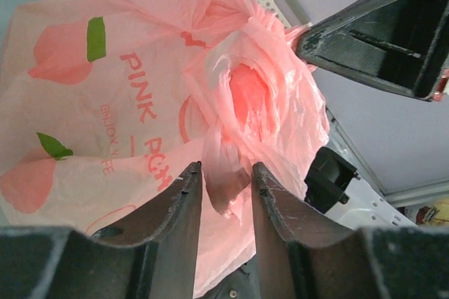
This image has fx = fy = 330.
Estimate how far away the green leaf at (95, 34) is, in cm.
22.5
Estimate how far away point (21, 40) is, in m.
0.262
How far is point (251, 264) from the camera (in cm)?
44.8
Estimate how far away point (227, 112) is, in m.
0.148
